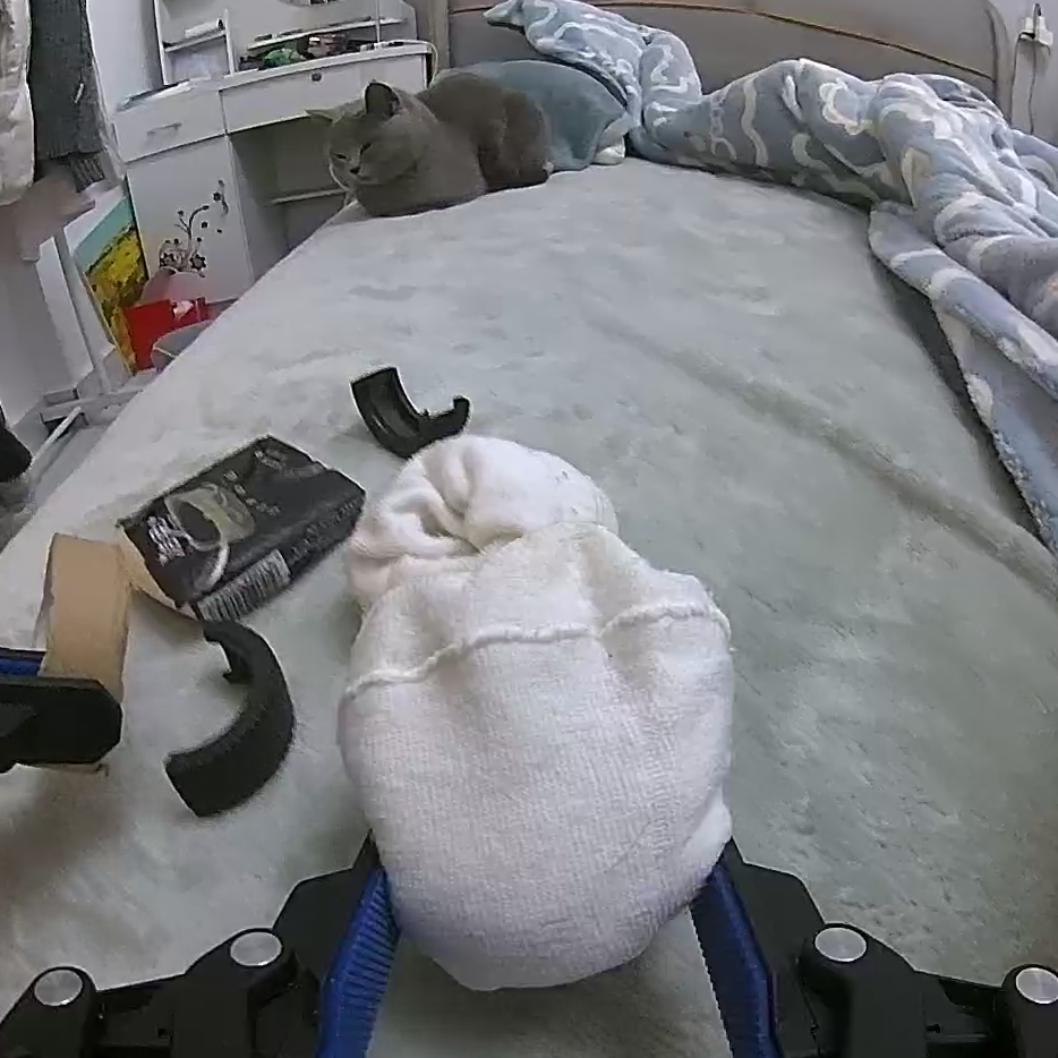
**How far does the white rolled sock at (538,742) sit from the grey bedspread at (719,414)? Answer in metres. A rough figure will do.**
~0.22 metres

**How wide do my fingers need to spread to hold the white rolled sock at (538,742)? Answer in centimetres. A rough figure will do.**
The white rolled sock at (538,742): about 6 centimetres.

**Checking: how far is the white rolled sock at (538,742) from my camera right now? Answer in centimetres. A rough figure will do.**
Looks like 9 centimetres.

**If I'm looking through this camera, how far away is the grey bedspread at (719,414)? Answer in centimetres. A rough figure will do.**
Around 27 centimetres.

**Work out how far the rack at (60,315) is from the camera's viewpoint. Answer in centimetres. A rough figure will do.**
It's 107 centimetres away.

